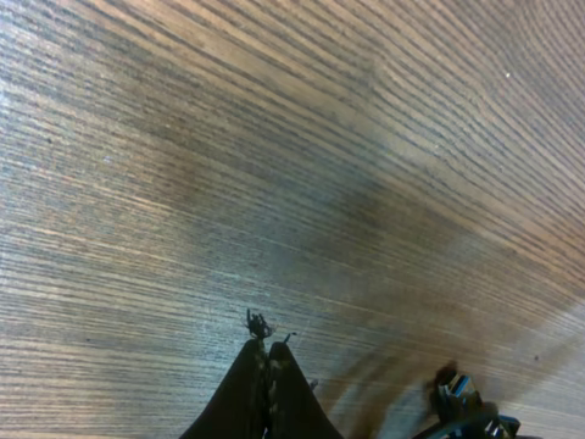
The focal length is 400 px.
Report the point-to-point distance between point (518, 215) and point (480, 24). (in millimetres)
Answer:
83
How far does the camera sit from point (349, 309)? (in millimetres)
Answer:
152
What's the distance between point (349, 309) and point (386, 214)? (in millimetres)
Answer:
40
